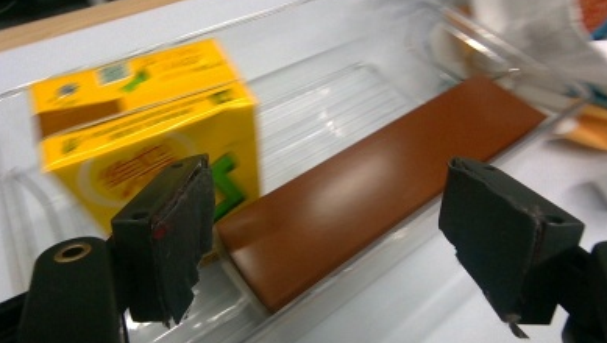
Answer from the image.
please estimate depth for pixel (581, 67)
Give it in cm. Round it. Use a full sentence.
From where the picture was taken, pixel (581, 67) is about 19 cm away.
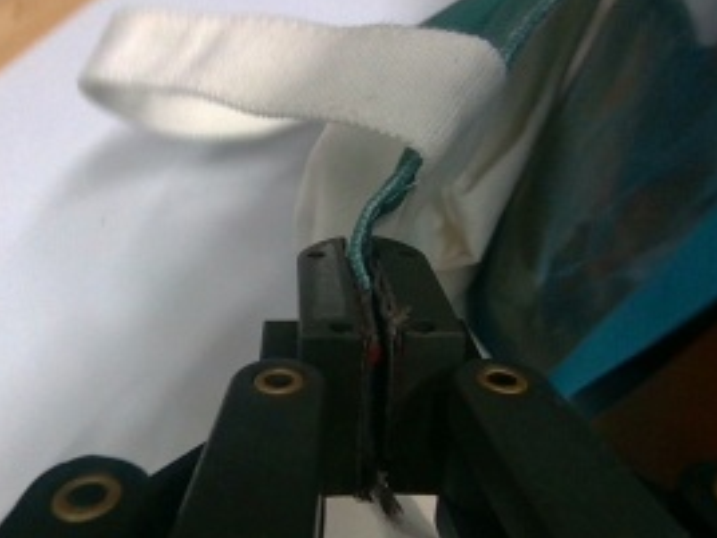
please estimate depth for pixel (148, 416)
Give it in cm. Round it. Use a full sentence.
From where the picture was taken, pixel (148, 416) is about 18 cm away.
